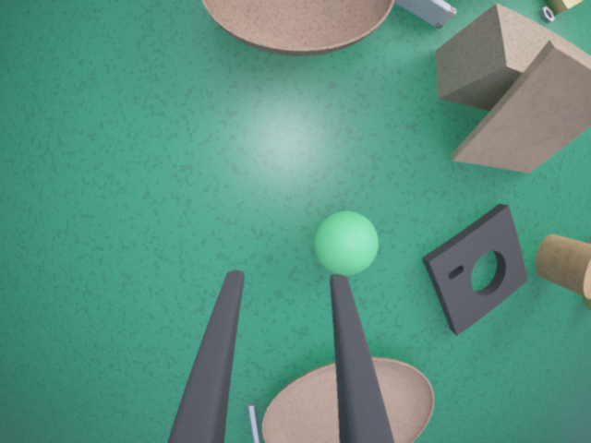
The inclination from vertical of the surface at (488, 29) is 0°.
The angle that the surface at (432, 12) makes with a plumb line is 0°.
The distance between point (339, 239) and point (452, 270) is 10 centimetres.
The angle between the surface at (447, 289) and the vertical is 90°.
